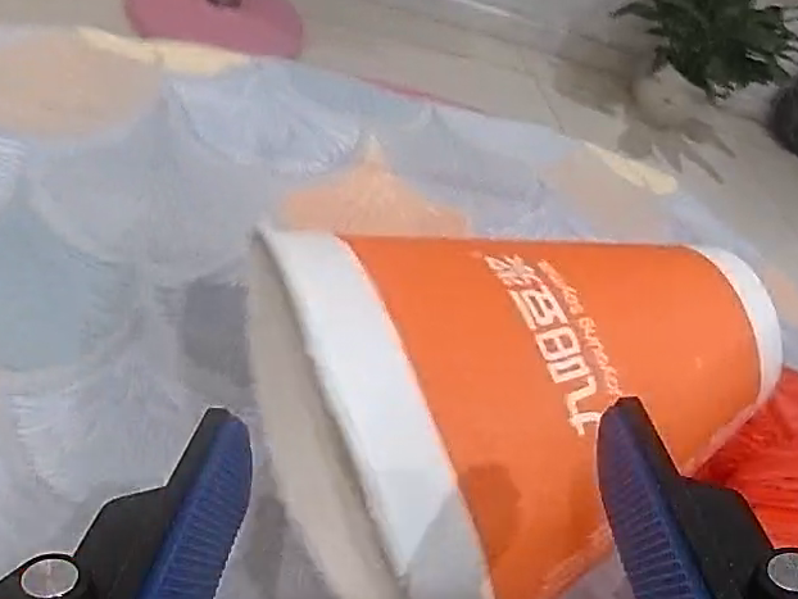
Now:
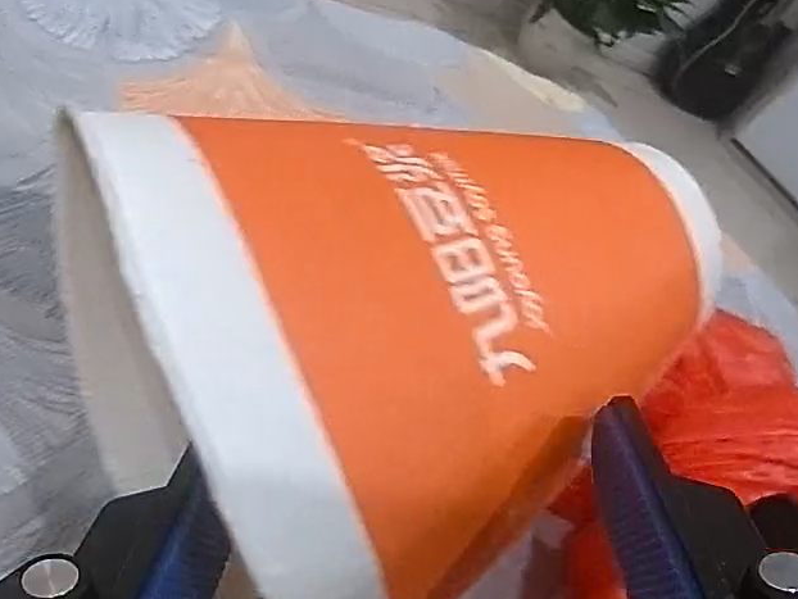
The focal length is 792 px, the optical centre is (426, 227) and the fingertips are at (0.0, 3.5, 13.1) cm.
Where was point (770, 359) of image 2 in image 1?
out of view
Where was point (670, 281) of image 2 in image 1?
[731, 356]
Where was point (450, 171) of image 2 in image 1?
[550, 275]
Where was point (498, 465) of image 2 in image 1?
[584, 499]
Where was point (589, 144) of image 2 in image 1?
[663, 248]
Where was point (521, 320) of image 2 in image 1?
[601, 388]
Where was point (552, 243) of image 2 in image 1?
[629, 329]
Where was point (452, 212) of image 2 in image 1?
[550, 307]
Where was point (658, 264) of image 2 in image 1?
[721, 343]
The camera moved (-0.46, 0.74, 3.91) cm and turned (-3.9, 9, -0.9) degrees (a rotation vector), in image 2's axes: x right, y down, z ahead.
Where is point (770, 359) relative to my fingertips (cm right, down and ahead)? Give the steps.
In image 1: out of view, so can't triangulate
Estimated depth ≈ 18.5 cm
Right of the camera ≈ 8.7 cm
Down from the camera ≈ 3.4 cm
Offset = (right, down, depth) − fingertips = (8.7, 3.4, 18.5) − (0.0, 3.5, 13.1) = (8.7, -0.1, 5.4) cm
Would the fingertips close on that exact spot? no
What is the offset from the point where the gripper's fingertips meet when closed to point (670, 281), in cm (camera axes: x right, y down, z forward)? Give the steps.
In image 1: (731, 356)
Lens distortion: too large to triangulate
Estimated depth ≈ 14.1 cm
Right of the camera ≈ 4.5 cm
Down from the camera ≈ 1.0 cm
Offset = (right, down, depth) − fingertips = (4.5, 1.0, 14.1) − (0.0, 3.5, 13.1) = (4.5, -2.5, 1.0) cm
Would the fingertips close on that exact spot? no
